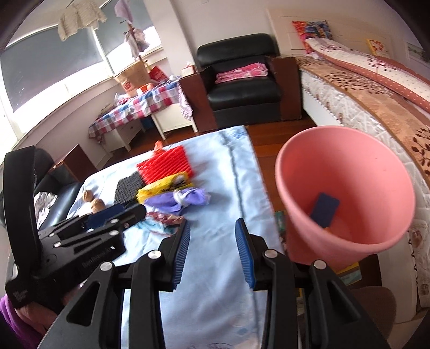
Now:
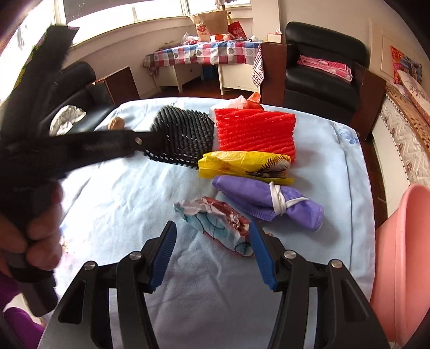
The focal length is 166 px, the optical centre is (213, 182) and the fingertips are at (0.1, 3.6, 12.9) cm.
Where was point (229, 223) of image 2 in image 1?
[156, 219]
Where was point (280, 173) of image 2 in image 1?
[182, 183]
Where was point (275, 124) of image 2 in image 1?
[172, 157]
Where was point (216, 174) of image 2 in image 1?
[146, 198]
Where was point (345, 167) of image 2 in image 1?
[230, 158]
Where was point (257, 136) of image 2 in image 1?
[165, 169]
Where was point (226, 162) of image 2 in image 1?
[149, 189]
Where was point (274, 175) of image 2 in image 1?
[179, 185]
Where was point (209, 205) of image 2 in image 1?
[147, 215]
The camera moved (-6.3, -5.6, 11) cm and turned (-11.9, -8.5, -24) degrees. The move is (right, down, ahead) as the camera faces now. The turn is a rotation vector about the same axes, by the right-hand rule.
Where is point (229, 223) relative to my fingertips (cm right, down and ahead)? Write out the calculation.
Same point in image 1: (156, 219)
Lens distortion: small
Corrected for the turn = (156, 219) rotated by (11.9, 8.5, 24) degrees = (180, 164)
Shift in y = 164 - 223 = -59 px
Pixels from centre = 164 - 182 = -18 px
Depth = (focal length * move down - pixels from centre * move ahead) / shift = (166 * (-5.6) - (-18) * 11) / (-59) = (-929.6 - (-198)) / (-59) = -731.6 / (-59) = 12.4 cm
Right of the camera = (x - centre x) * depth / focal length = (229 - 213) * 12.4 / 166 = 1.2 cm
Down from the camera = (y - centre y) * depth / focal length = (223 - 182) * 12.4 / 166 = 3.1 cm
From the fingertips = (right, down, depth) - fingertips = (1.2, 3.1, 12.4) - (0.1, 3.6, 12.9) = (1.1, -0.5, -0.5) cm
If I closed now, would that point be between the fingertips? yes
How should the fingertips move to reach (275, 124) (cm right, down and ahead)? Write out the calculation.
Same point in image 1: (172, 157)
Lens distortion: too large to triangulate
Estimated depth: about 16.2 cm
Right of the camera: about 6.7 cm
Down from the camera: about -6.3 cm
From the fingertips = (right, down, depth) - fingertips = (6.7, -6.3, 16.2) - (0.1, 3.6, 12.9) = (6.6, -9.9, 3.3) cm
If I closed now, would that point be between the fingertips? no
